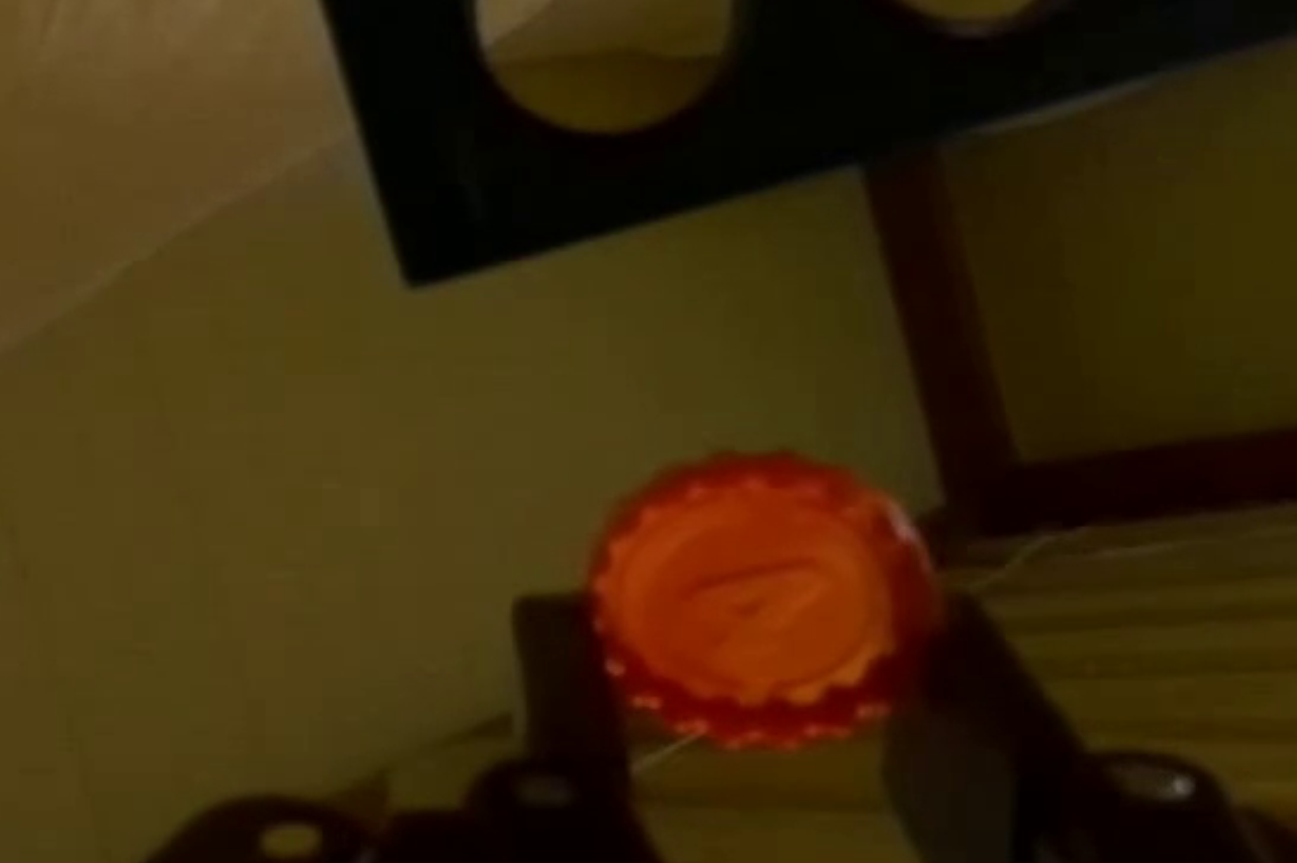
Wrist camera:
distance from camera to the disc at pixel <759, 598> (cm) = 15.8
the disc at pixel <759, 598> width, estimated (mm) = 32
